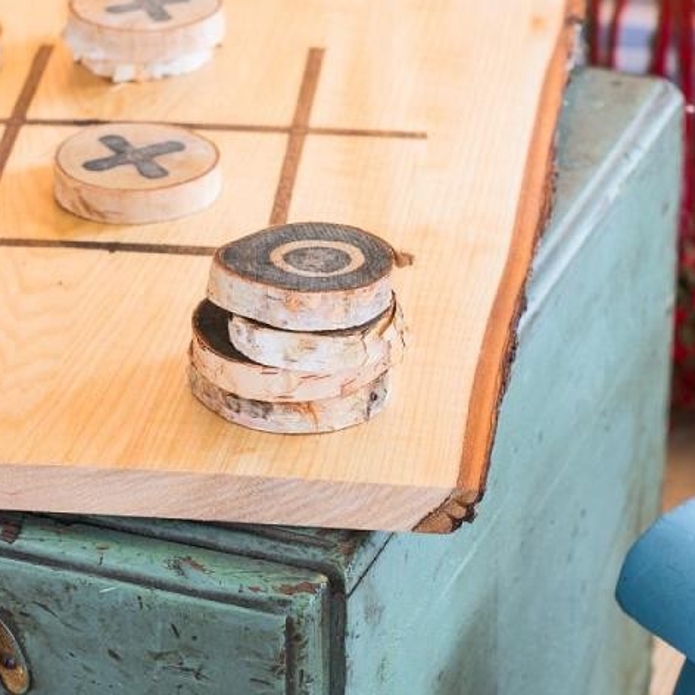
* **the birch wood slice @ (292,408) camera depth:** 98.3 cm
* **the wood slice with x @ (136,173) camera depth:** 110.8 cm
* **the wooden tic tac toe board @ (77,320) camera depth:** 104.7 cm
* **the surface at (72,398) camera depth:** 100.8 cm
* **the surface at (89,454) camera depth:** 98.1 cm
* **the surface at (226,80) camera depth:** 120.4 cm
